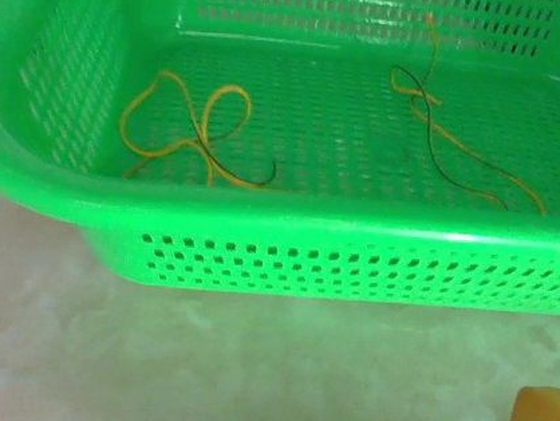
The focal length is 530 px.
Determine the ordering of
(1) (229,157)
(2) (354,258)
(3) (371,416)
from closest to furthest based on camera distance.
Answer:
(2) (354,258), (3) (371,416), (1) (229,157)

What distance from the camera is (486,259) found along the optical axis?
0.187m

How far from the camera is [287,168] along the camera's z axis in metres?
0.282

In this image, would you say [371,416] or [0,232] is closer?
[371,416]

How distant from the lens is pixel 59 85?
0.702 feet

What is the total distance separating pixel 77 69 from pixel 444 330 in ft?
0.668

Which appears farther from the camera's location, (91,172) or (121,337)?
(91,172)

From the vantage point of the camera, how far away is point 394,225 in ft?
0.475

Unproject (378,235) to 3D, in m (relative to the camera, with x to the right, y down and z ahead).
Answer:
(0.027, 0.007, 0.146)

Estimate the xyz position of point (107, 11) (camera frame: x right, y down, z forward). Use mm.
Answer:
(-92, -106, 277)

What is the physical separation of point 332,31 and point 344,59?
20 millimetres

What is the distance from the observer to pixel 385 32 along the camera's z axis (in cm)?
35.9

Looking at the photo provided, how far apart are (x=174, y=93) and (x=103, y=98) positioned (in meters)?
0.052

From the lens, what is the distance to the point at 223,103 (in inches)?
12.14

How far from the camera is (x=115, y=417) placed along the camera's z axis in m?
0.193

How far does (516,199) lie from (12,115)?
25.3 cm

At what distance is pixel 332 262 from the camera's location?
18.6cm
